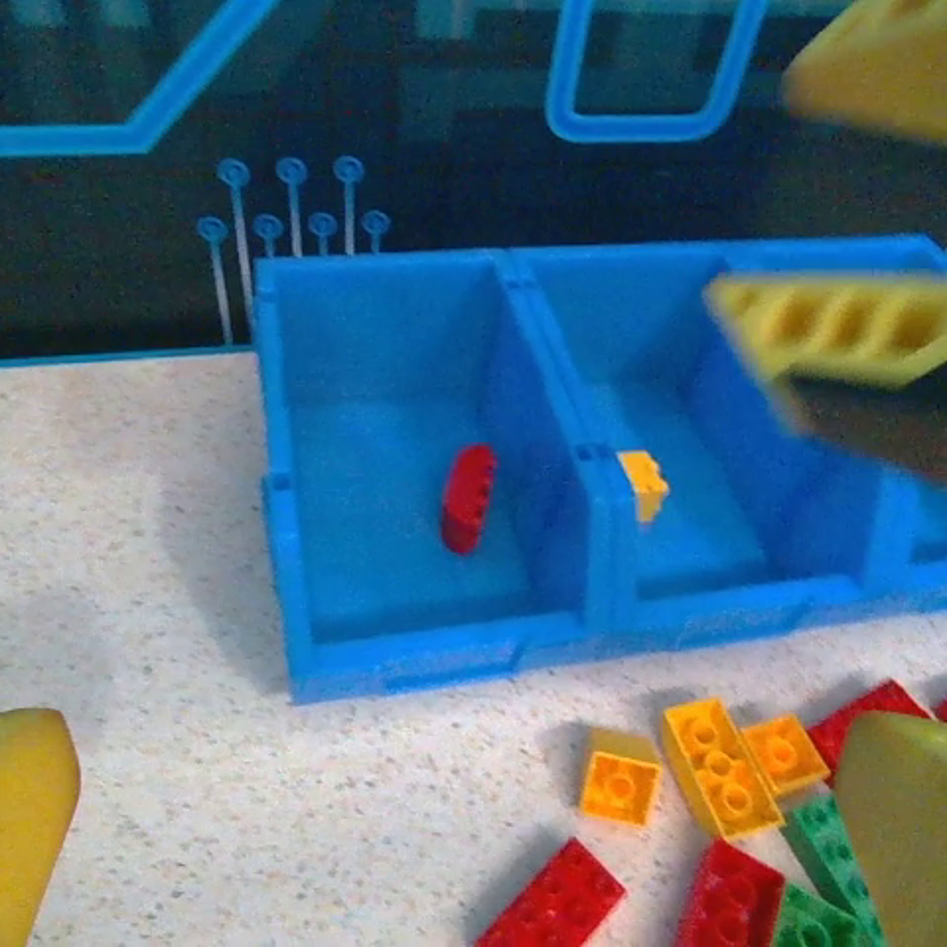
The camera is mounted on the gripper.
The red lego at (567, 902): left or right of the hand?
right
The yellow lego at (711, 764): left or right of the hand?
right
The yellow brick at (790, 764): left or right of the hand?
right
How far is the red lego at (567, 902) from the tool's pointing line, up or down, in the wrist camera image? Measure in millimetres.
236 down
Up-down offset from the TCP line to the yellow brick at (790, 764), per the wrist camera? Measure in millimetres.
220 down
In the approach direction, what's the distance between the fingertips and the yellow lego at (711, 764)? Measure in millimetres. Digits only.
201
